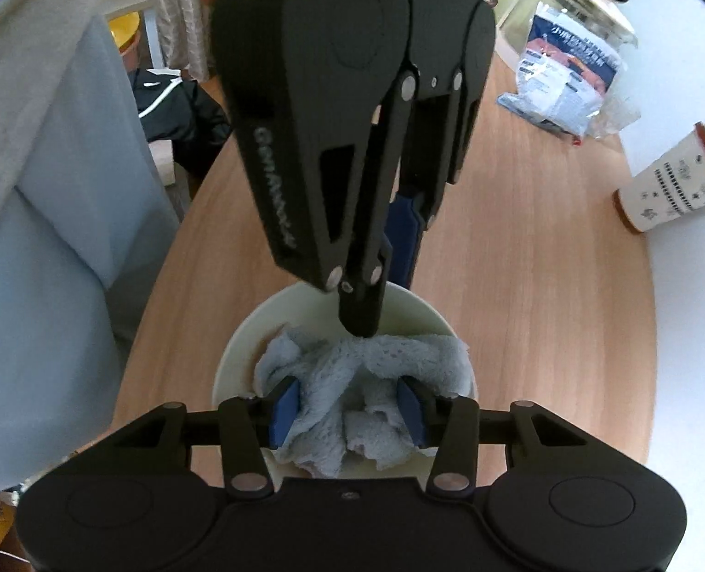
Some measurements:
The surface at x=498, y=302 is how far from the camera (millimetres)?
The surface at x=498, y=302 sits about 242 mm away.
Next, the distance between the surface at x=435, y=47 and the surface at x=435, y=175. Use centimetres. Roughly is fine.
roughly 6 cm
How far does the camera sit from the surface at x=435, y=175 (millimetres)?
Roughly 129 mm from the viewpoint.
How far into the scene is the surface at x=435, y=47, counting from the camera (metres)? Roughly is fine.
The surface at x=435, y=47 sits about 0.07 m away.
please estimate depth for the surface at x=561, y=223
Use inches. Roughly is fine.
11 in from the camera.
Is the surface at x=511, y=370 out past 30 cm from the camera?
no
